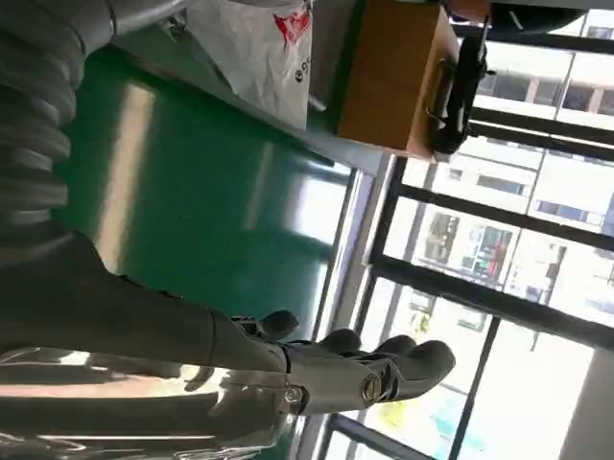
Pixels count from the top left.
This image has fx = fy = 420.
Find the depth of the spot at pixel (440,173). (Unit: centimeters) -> 303.7 centimeters.
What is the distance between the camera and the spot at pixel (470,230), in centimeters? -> 287.6 centimeters.
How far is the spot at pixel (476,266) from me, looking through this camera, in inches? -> 111.4 inches.
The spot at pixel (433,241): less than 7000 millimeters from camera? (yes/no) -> Yes.
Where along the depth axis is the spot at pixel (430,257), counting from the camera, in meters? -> 2.986 meters.
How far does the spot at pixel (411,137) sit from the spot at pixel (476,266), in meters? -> 2.482 meters.
